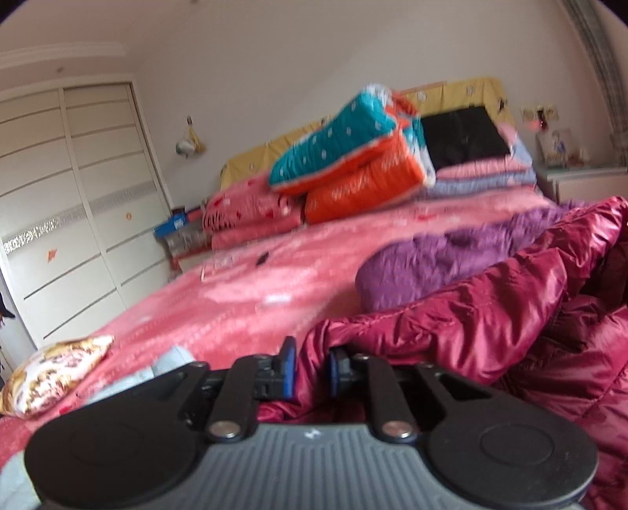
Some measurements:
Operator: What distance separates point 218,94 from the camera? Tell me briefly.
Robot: Estimated at 1.76 m.
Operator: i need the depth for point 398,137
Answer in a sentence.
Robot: It's roughly 1.01 m from the lens.
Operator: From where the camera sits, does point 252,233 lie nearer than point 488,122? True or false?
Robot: False
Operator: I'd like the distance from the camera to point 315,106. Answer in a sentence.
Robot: I'd say 1.57 m.
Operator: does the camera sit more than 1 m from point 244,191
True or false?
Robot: True
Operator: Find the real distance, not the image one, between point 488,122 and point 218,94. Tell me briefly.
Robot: Looks like 1.78 m.
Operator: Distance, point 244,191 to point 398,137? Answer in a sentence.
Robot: They're about 0.82 m apart.
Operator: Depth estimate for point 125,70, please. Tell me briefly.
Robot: Around 1.80 m.
